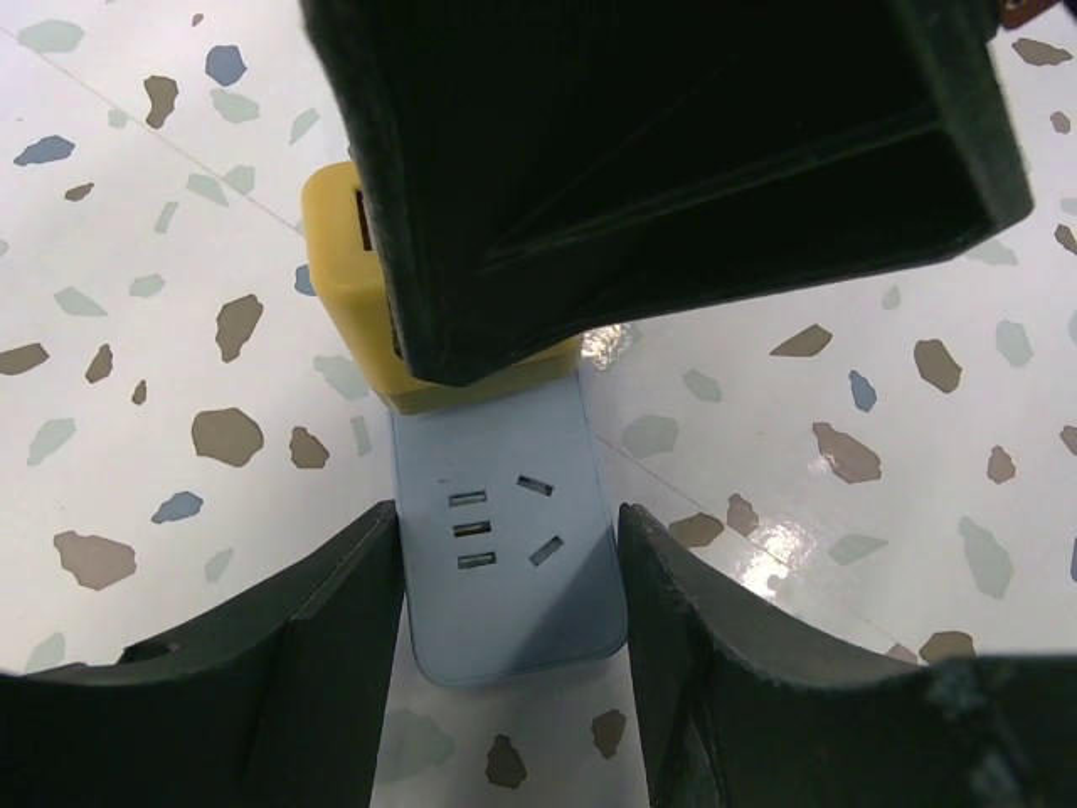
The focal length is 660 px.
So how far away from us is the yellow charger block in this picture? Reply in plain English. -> Roughly 0.092 metres from the viewpoint.
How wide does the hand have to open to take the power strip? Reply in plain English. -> I'd say 0.042 metres.
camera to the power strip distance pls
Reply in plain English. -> Estimated at 0.134 metres.
